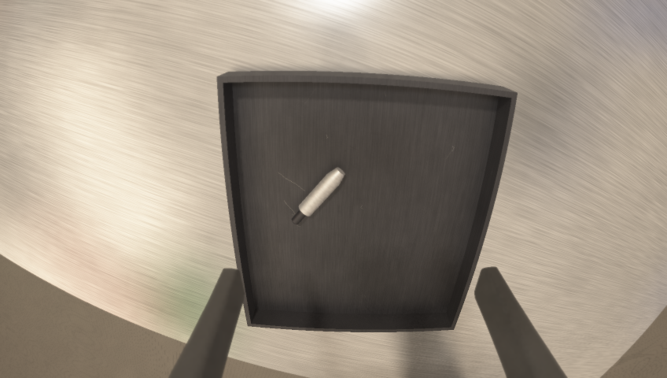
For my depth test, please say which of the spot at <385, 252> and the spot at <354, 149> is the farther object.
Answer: The spot at <385, 252>
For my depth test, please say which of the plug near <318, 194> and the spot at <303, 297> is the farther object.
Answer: The spot at <303, 297>
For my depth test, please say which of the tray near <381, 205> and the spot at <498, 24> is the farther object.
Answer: The tray near <381, 205>
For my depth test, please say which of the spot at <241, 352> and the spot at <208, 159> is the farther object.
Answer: The spot at <241, 352>
